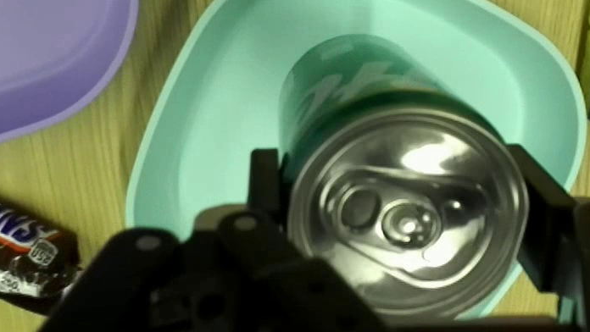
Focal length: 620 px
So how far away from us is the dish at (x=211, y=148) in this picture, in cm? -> 29.0
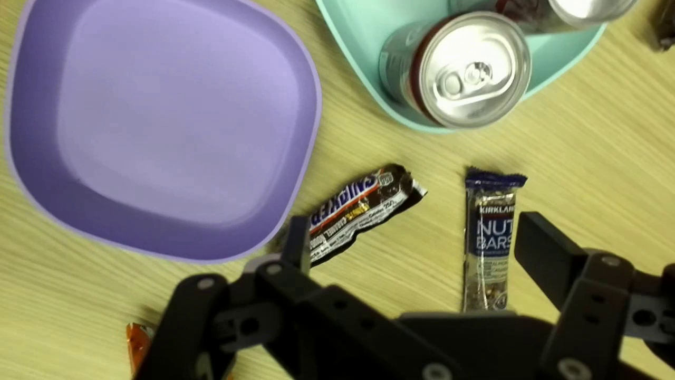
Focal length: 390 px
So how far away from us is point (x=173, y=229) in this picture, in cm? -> 28.5
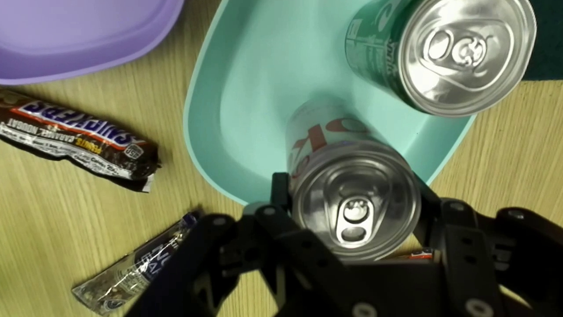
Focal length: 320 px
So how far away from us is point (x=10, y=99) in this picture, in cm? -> 22.0
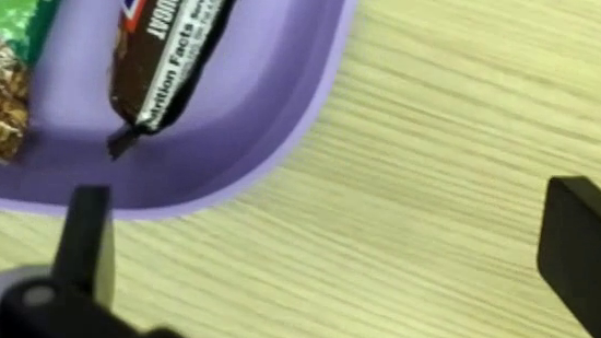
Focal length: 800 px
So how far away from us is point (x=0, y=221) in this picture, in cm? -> 26.8
